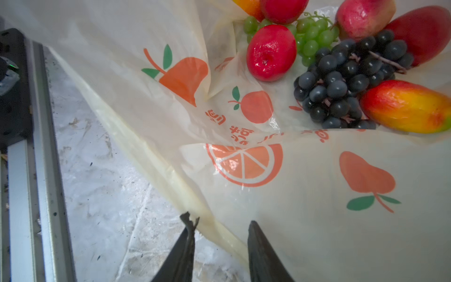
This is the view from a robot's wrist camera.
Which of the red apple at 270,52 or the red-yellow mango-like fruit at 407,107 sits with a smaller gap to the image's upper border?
the red apple
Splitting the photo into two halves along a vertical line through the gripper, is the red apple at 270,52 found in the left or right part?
right
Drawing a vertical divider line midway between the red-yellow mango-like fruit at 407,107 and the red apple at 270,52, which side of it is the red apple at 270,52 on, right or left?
left
